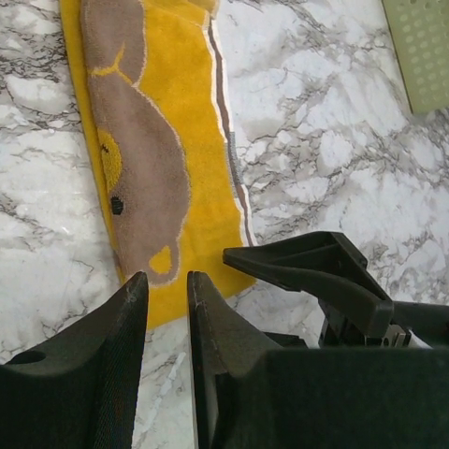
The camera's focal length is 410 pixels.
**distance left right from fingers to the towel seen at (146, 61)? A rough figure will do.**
About 2 cm to the left.

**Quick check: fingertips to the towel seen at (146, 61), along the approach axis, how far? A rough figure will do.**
Looks like 20 cm.

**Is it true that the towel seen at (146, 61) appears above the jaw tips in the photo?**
Yes.

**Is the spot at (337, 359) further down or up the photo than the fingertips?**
The spot at (337, 359) is further down in the photo.

